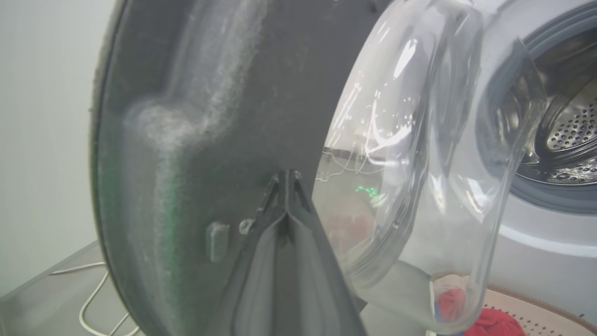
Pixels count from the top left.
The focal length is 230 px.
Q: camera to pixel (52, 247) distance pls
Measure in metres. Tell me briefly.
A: Approximately 0.697 m.
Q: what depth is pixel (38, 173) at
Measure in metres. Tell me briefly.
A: 0.618 m.
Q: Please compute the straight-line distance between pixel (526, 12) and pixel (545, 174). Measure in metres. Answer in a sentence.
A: They're about 0.282 m apart.
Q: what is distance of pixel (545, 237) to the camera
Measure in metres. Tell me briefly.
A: 0.417 m.
